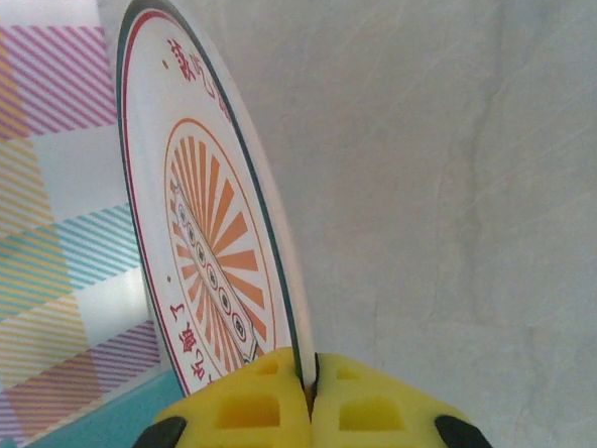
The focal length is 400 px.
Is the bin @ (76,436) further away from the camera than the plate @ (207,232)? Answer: Yes
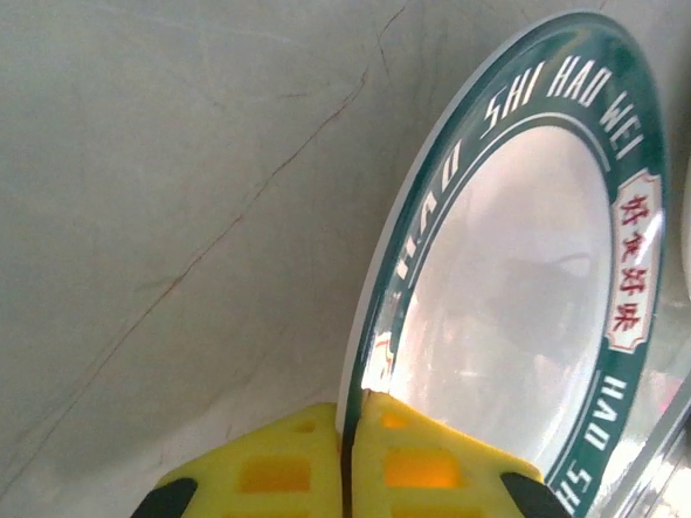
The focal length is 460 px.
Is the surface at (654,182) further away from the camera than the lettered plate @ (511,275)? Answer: Yes
